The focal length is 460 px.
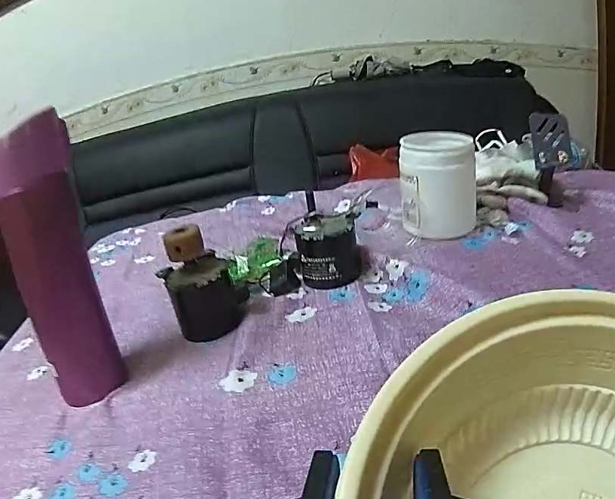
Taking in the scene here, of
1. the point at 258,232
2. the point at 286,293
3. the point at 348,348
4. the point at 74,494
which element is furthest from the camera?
the point at 258,232

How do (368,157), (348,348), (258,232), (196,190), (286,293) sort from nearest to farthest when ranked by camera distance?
(348,348) < (286,293) < (258,232) < (368,157) < (196,190)

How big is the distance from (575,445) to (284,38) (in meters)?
1.714

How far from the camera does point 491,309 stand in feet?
0.454

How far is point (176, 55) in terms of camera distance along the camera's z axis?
5.279 ft

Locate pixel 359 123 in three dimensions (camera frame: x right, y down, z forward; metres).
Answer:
(0.156, -0.417, 1.473)

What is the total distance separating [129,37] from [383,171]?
3.837 ft

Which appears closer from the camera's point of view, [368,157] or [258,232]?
[258,232]

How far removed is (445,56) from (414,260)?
1436 mm

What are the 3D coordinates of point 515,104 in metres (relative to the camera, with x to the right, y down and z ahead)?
(0.691, -0.537, 1.450)

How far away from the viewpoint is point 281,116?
149.6 centimetres

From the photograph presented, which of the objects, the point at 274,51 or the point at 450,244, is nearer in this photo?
the point at 450,244

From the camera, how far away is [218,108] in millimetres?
1574

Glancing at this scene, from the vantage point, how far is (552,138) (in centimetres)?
54.4

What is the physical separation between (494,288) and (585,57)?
175.9cm

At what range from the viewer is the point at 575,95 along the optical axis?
1626 mm

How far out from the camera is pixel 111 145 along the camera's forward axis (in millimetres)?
1536

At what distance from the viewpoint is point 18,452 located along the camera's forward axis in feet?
0.952

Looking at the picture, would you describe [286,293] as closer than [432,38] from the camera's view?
Yes

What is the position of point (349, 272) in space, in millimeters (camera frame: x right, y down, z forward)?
(40, 21, 440)

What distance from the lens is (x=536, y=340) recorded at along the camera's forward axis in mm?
137

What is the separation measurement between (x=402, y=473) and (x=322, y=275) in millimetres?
328

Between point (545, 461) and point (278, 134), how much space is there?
56.43 inches
